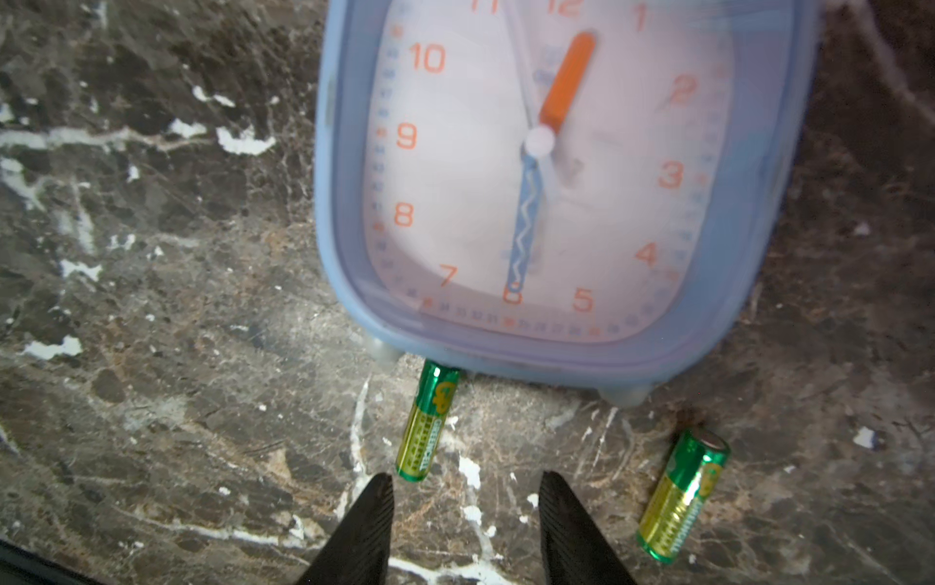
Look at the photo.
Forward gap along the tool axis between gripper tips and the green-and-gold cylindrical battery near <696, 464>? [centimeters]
About 1.5 cm, forward only.
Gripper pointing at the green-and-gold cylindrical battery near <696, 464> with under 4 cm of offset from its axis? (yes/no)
no
